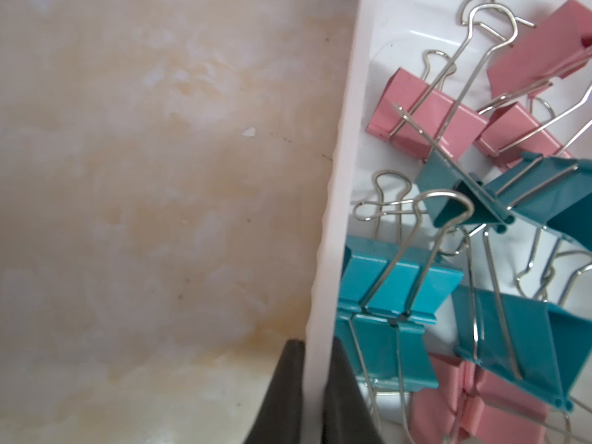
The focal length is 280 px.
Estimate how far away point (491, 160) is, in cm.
15.0
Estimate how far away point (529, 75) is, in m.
0.14
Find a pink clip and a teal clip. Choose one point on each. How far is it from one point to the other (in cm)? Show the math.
Pink clip: at (576, 36), depth ≈ 12.4 cm
Teal clip: at (557, 191), depth ≈ 11.5 cm
Offset in the image plane ≈ 6.7 cm
Depth offset = 12.4 − 11.5 = 0.9 cm
Distance = √(offset in the image plane² + depth offset²) = √(6.7² + 0.9²) = 6.8 cm
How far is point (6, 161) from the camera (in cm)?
13.0
